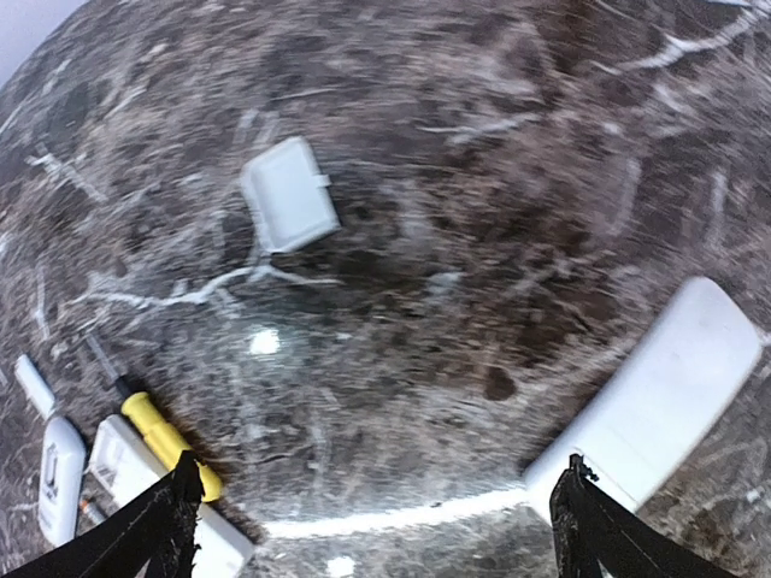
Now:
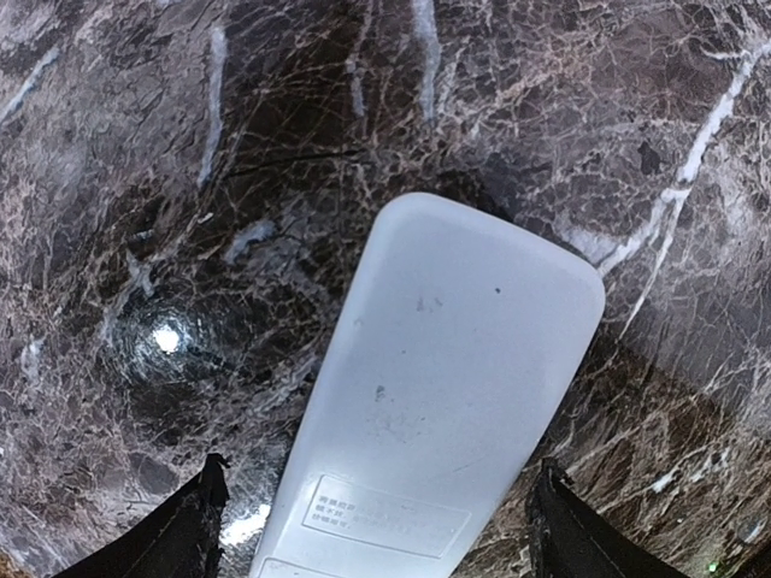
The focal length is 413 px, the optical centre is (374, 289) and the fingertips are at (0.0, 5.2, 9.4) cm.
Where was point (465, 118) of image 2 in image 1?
[725, 256]
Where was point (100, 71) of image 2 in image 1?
[570, 148]
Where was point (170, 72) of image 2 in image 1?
[608, 172]
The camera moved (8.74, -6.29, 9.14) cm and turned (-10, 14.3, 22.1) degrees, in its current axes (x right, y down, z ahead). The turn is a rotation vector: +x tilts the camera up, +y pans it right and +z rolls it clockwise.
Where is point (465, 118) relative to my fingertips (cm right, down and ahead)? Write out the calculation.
Same point in image 1: (725, 256)
Lens distortion: too large to triangulate
Estimated depth ~ 8.9 cm
Right of the camera ~ 2.1 cm
Down from the camera ~ -4.0 cm
From the fingertips = (right, down, depth) - fingertips = (2.1, -4.0, 8.9) - (0.0, 5.2, 9.4) = (2.1, -9.2, -0.5) cm
Would closing now pinch that exact spot? no
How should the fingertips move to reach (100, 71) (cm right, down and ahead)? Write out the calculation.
Same point in image 1: (570, 148)
Lens distortion: too large to triangulate
Estimated depth ~ 8.5 cm
Right of the camera ~ -7.5 cm
Down from the camera ~ -6.0 cm
From the fingertips = (right, down, depth) - fingertips = (-7.5, -6.0, 8.5) - (0.0, 5.2, 9.4) = (-7.5, -11.2, -0.9) cm
Would closing now pinch that exact spot? no
